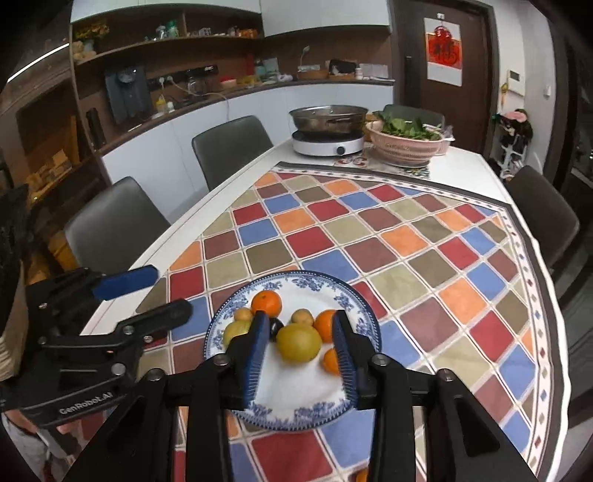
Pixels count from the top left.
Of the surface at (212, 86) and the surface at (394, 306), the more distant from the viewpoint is the surface at (212, 86).
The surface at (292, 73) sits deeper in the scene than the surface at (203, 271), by 124.6 cm.
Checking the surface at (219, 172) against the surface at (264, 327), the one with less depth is the surface at (264, 327).
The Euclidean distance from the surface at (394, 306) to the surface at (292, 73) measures 221.3 cm.
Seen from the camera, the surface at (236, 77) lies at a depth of 151.1 cm.
